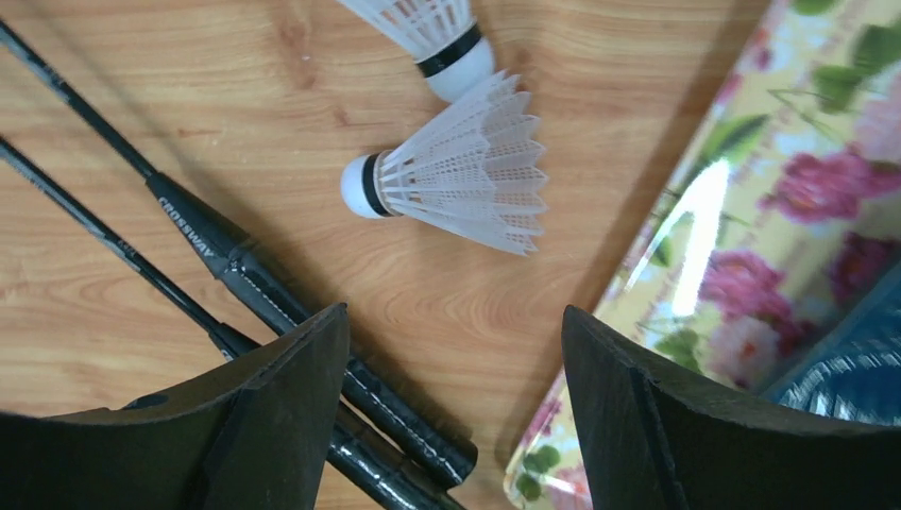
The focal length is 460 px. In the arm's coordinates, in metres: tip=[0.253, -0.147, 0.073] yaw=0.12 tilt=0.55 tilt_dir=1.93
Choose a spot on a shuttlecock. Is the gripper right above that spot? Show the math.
Shuttlecock: at (458, 180)
Where the gripper would land: (475, 247)
Offset right in the image ≈ -0.002 m
Offset up in the image ≈ 0.040 m
Image right, in the arm's axes = (cos(yaw), sin(yaw)) = (cos(0.12), sin(0.12)) = (0.993, 0.120)
Image up, in the arm's axes = (-sin(yaw), cos(yaw)) = (-0.120, 0.993)
Move = offset right × image right + offset up × image up = -0.002 × (0.993, 0.120) + 0.040 × (-0.120, 0.993) = (-0.007, 0.039) m
New position = tip + move = (0.253, -0.147) + (-0.007, 0.039) = (0.246, -0.108) m
Length of the move = √((-0.007)² + 0.039²) = 0.040 m
Lined up (within 0.02 m)? 0.040 ≥ 0.02, so no
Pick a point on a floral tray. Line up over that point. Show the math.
Floral tray: at (770, 234)
Where the gripper would land: (475, 247)
Offset right in the image ≈ 0.122 m
Offset up in the image ≈ 0.015 m
Image right, in the arm's axes = (cos(yaw), sin(yaw)) = (cos(0.12), sin(0.12)) = (0.993, 0.120)
Image up, in the arm's axes = (-sin(yaw), cos(yaw)) = (-0.120, 0.993)
Move = offset right × image right + offset up × image up = 0.122 × (0.993, 0.120) + 0.015 × (-0.120, 0.993) = (0.119, 0.030) m
New position = tip + move = (0.253, -0.147) + (0.119, 0.030) = (0.372, -0.117) m
Length of the move = √(0.119² + 0.030²) = 0.123 m
Lined up to begin with (within 0.02 m)? 0.123 ≥ 0.02, so no
